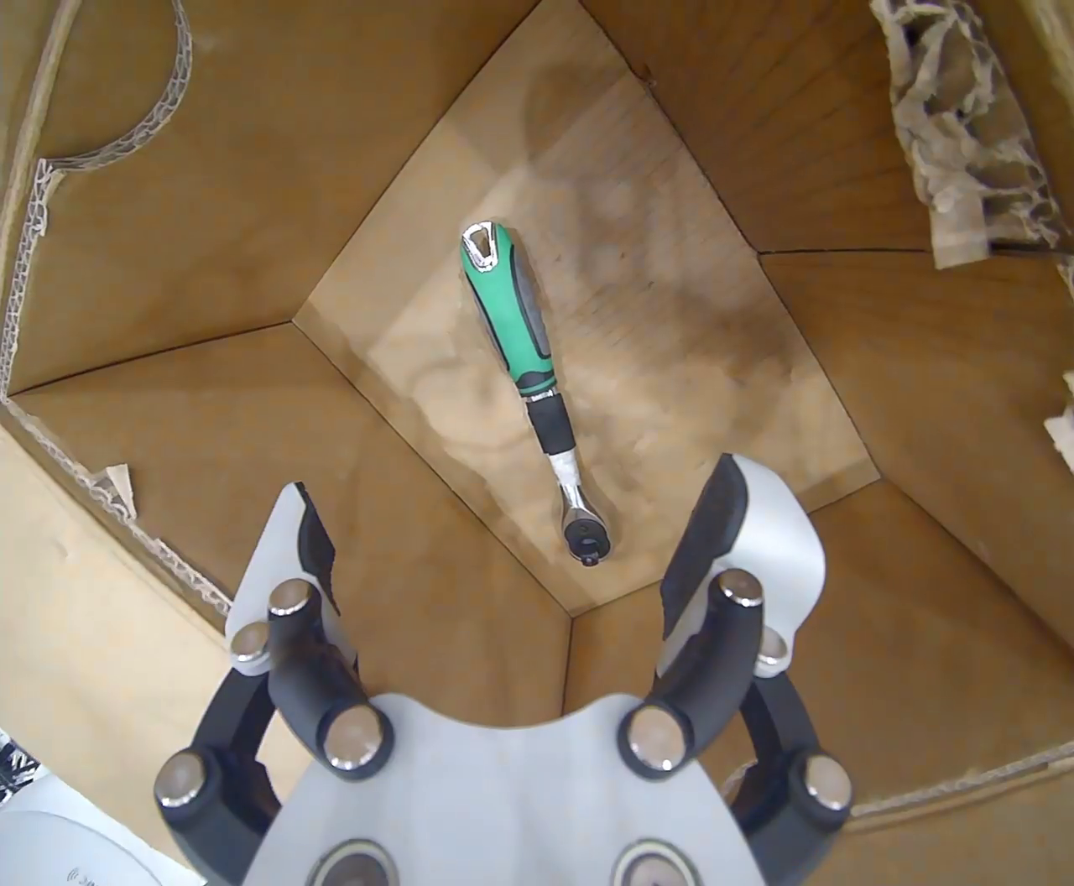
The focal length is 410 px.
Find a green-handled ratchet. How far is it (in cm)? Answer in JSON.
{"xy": [501, 284], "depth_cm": 20.1}
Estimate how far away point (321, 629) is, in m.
0.075
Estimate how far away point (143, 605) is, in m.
0.132
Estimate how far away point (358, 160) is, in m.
0.170
